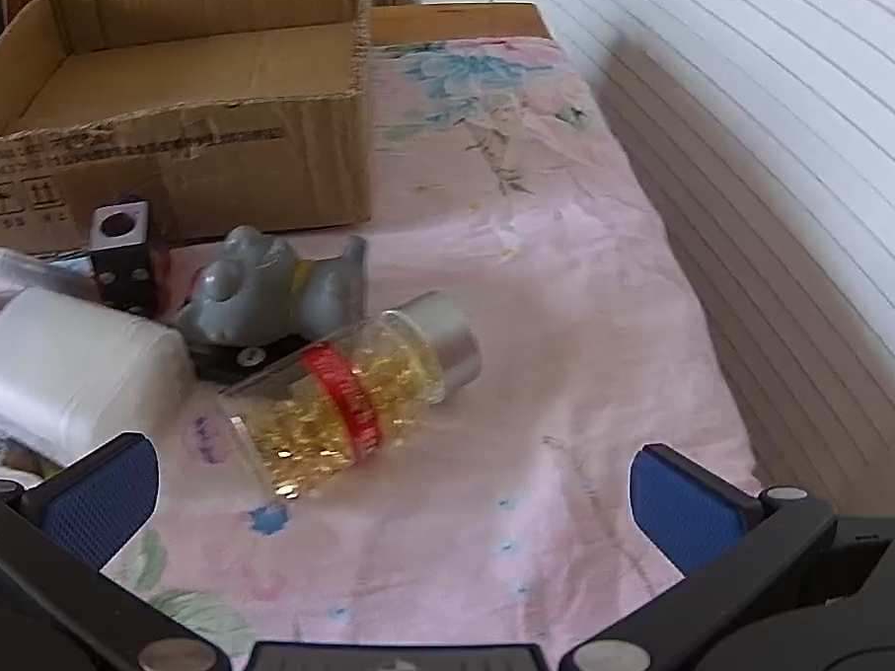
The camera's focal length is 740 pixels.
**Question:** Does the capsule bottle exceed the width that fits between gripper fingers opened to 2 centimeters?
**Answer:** Yes

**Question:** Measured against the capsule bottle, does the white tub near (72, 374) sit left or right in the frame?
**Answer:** left

